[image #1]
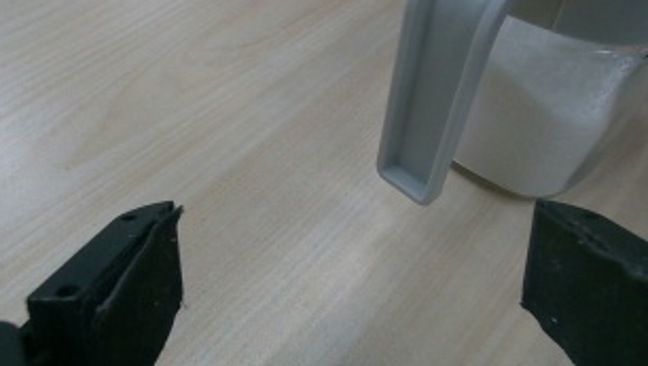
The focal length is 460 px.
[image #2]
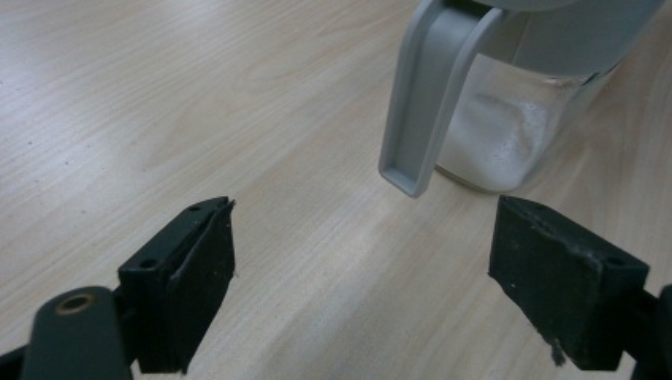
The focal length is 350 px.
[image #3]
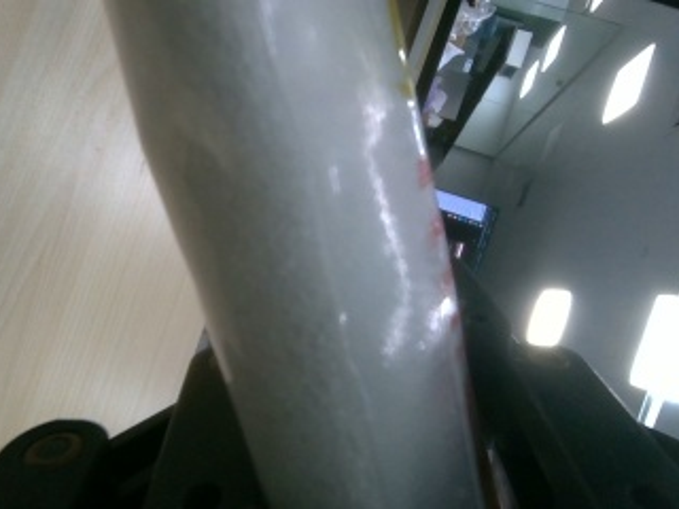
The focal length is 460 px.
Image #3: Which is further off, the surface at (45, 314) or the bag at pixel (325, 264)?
surface at (45, 314)
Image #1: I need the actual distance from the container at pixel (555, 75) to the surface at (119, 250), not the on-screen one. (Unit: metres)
0.125
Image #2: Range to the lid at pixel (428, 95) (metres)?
0.114
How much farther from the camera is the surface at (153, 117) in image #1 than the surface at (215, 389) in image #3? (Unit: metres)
0.136
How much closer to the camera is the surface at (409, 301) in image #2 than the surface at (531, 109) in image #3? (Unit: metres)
3.961
